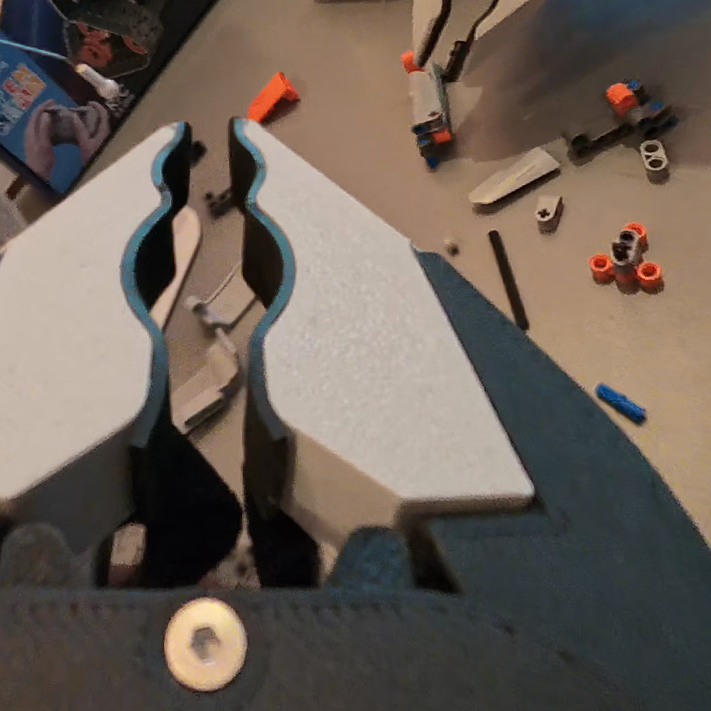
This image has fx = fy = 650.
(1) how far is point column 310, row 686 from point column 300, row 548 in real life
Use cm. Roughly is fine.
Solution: 23
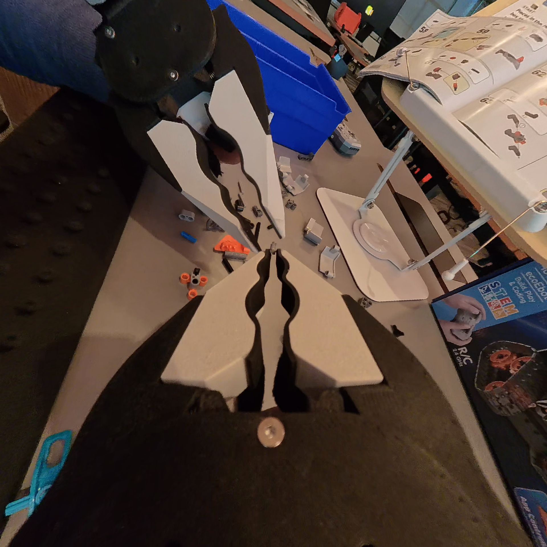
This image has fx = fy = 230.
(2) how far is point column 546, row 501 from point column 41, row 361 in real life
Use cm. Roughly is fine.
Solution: 44
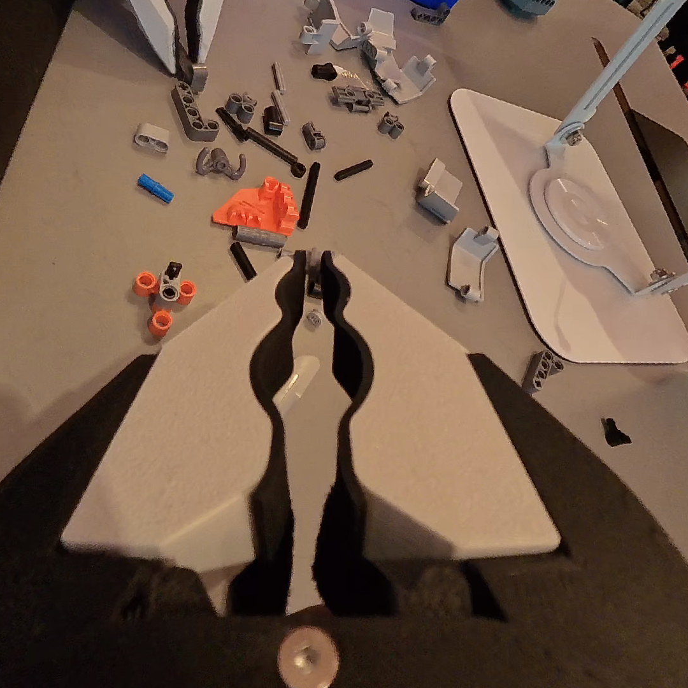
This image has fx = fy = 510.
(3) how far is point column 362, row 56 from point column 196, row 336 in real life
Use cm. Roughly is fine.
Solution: 32
